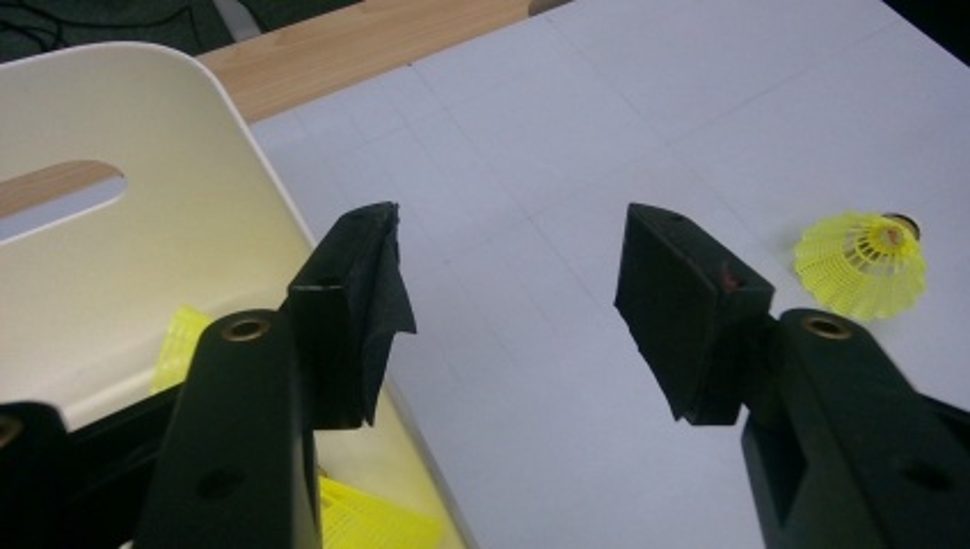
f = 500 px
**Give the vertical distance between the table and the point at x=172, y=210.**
roughly 77 mm

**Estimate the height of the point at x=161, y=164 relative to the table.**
roughly 102 mm

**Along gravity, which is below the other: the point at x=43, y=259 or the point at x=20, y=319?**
the point at x=20, y=319

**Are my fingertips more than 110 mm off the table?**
yes

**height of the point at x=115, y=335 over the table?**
roughly 16 mm

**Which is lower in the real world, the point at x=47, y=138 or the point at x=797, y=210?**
the point at x=797, y=210

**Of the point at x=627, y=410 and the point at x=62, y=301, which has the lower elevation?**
the point at x=627, y=410

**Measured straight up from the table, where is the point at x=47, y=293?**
roughly 58 mm

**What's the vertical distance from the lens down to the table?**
roughly 264 mm

